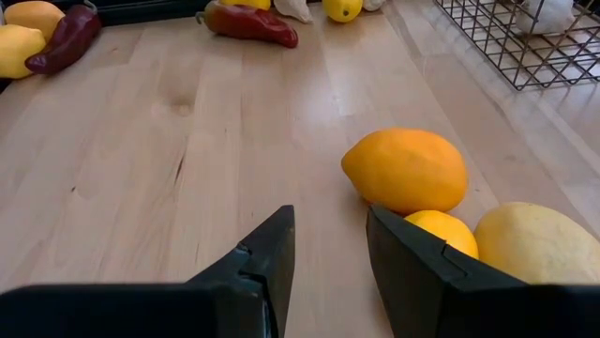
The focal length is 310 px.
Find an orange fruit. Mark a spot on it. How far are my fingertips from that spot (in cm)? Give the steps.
Where the fingertips would meet: at (328, 220), depth: about 10.9 cm
Orange fruit: at (405, 169), depth: about 18.3 cm
Forward = object depth - fingertip depth = 18.3 - 10.9 = 7.4 cm
Right of the fingertips: about 5.3 cm
Down from the fingertips: about -1.8 cm
Distance = sqrt(forward^2 + right^2 + down^2) = sqrt(7.4^2 + 5.3^2 + (-1.8)^2) = 9.3 cm
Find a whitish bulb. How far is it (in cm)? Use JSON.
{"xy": [546, 14], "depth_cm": 32.3}
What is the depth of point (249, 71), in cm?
34.0
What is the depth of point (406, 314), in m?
0.074
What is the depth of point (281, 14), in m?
0.422
